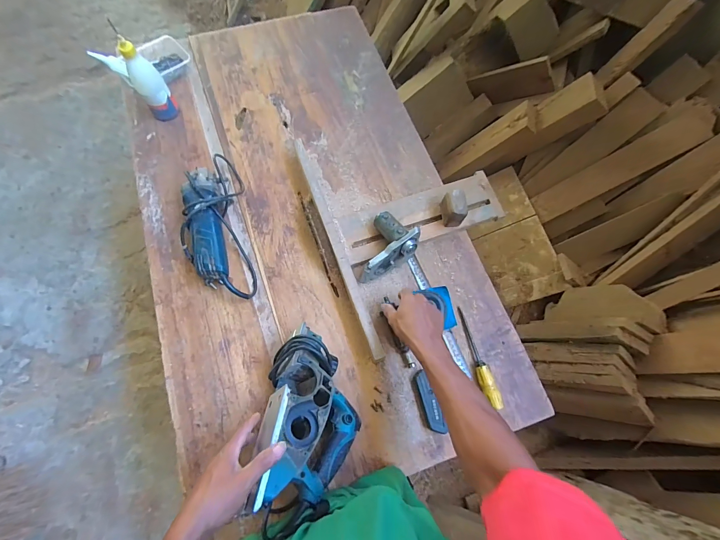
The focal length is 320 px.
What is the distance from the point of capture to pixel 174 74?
83.6cm

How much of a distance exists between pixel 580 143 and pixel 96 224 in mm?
2146

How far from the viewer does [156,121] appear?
0.79 meters

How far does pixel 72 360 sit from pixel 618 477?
2031 millimetres

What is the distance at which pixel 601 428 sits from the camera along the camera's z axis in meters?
1.00

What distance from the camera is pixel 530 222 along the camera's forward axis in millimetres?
1279

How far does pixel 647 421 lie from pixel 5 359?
225.9 cm

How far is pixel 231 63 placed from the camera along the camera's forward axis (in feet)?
2.85

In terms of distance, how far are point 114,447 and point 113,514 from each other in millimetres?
223

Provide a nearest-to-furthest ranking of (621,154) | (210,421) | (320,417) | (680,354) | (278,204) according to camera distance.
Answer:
(320,417)
(210,421)
(278,204)
(680,354)
(621,154)

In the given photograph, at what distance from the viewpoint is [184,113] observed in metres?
0.81

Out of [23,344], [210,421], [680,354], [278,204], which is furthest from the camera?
[23,344]

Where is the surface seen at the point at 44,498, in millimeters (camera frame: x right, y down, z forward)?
(-1127, 815, 1127)

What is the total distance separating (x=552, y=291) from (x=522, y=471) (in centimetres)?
104.4

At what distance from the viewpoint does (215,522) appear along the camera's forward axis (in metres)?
0.36

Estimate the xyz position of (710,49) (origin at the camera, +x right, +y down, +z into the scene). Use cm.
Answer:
(117.8, -74.3, 106.2)

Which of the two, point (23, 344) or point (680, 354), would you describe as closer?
point (680, 354)

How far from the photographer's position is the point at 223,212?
0.71m

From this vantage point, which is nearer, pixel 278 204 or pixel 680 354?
pixel 278 204

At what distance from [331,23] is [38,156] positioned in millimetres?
1567

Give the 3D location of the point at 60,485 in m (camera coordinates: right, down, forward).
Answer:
(-1.095, 0.790, 1.155)

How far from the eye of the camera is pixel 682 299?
1001 millimetres

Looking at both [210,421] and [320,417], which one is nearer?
[320,417]
